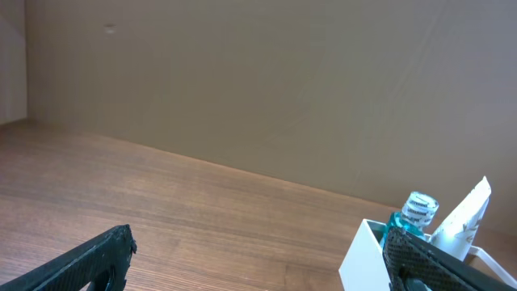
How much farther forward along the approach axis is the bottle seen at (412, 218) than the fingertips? Around 17.2 cm to go.
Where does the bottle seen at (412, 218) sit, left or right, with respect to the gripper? I'd say right.
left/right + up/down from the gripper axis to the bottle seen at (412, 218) Move 18.5 cm to the right and 14.3 cm down.
